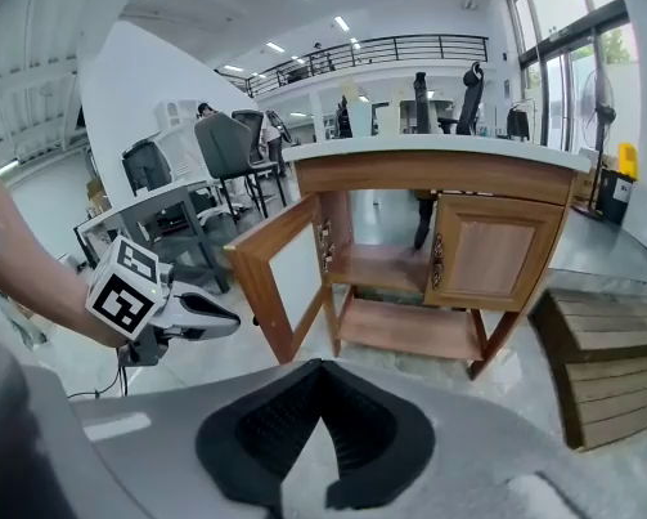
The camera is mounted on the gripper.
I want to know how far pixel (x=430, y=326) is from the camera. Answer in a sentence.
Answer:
I'd say 68.5 cm.
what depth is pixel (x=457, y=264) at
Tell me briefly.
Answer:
About 38.7 cm.
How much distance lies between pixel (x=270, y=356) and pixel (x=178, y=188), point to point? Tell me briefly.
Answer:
About 98.4 cm, straight-line.
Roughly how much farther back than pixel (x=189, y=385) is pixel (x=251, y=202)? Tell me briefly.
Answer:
Around 137.8 cm, I think.
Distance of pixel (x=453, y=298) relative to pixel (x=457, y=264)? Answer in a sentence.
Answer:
The distance is about 9.8 cm.
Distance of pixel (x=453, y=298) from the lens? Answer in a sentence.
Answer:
It's 42.8 cm away.
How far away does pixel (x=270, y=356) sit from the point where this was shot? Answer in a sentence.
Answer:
It's 82.9 cm away.
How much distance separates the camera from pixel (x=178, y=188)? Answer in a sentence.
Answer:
I'd estimate 86.2 cm.
